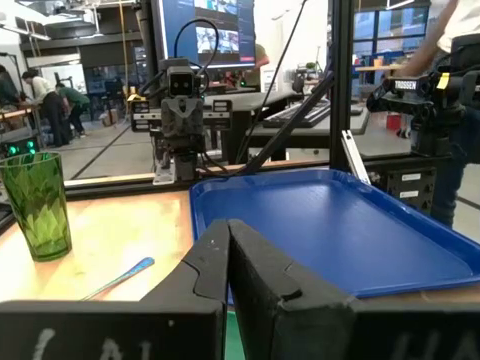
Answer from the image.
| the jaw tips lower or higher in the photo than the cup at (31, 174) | lower |
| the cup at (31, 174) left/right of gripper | left |
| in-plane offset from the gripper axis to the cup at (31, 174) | left: 250 mm, down: 91 mm |
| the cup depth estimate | 463 mm |
